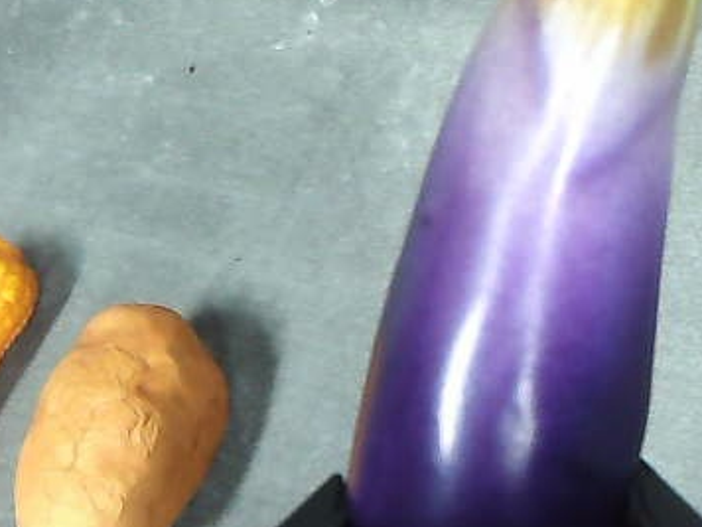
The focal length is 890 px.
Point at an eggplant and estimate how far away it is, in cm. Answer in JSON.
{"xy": [507, 391], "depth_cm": 9.4}
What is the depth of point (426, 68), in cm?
37.8
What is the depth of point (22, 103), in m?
0.428
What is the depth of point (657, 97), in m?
0.100
